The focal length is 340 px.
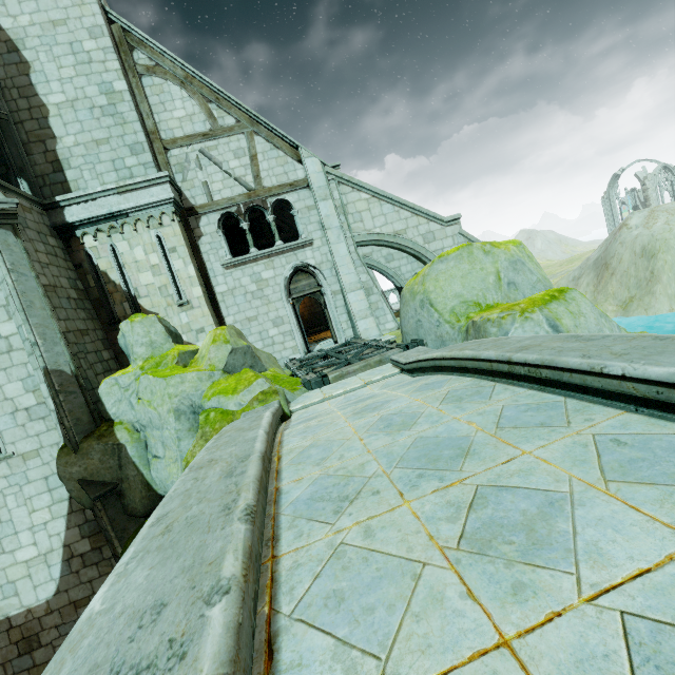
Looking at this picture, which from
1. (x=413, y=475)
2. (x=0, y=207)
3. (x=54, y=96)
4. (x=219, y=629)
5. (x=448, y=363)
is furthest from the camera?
(x=54, y=96)

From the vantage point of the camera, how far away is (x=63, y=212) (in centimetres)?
1023

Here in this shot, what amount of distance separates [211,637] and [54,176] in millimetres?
14150

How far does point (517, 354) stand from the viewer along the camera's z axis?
10.4 ft

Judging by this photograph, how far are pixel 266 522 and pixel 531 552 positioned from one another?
162 cm

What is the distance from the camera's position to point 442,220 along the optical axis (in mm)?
13406

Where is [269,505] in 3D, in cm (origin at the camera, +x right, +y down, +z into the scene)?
(-51, 127, 254)

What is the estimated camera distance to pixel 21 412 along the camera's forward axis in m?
7.70

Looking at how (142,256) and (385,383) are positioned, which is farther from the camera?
(142,256)

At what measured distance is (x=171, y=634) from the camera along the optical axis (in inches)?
46.5

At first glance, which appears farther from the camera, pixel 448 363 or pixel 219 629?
pixel 448 363

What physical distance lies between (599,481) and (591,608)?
0.76 m

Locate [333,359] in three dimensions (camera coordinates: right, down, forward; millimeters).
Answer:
(-112, 654, 10203)

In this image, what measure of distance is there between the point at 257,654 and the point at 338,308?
11953 millimetres

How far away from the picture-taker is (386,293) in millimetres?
29703

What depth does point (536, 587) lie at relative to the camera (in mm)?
1291

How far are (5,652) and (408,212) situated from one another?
16753 millimetres

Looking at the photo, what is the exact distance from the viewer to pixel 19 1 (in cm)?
1023

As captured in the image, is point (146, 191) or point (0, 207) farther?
point (146, 191)

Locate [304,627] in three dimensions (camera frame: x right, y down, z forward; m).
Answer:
(-0.14, 1.23, 1.43)

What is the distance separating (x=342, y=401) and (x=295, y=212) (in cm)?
876

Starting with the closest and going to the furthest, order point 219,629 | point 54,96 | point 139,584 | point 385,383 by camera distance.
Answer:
1. point 219,629
2. point 139,584
3. point 385,383
4. point 54,96

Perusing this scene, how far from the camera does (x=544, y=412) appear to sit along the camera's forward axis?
2.62 m
